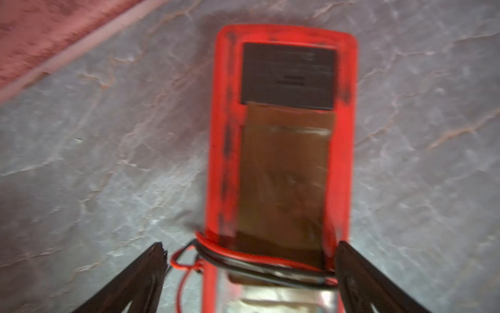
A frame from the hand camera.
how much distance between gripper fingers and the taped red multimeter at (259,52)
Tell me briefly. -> Close to 101 mm.
